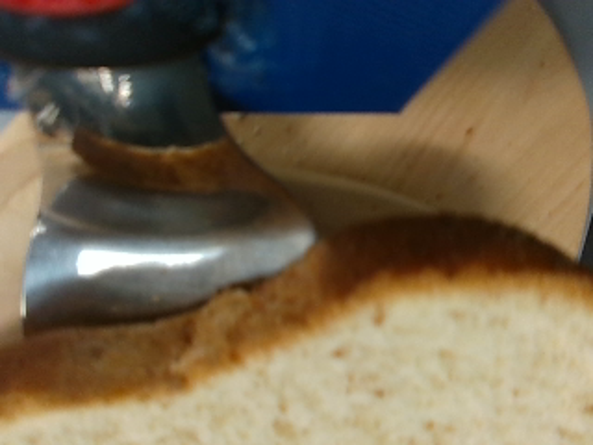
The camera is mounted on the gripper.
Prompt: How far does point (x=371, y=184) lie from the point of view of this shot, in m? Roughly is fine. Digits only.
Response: 0.12

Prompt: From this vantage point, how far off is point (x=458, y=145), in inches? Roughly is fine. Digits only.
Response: 5

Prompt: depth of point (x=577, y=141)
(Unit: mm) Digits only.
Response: 130

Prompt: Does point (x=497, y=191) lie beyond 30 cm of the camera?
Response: No

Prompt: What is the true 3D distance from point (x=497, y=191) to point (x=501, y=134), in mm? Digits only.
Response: 13

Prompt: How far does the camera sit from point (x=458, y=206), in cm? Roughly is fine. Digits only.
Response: 13

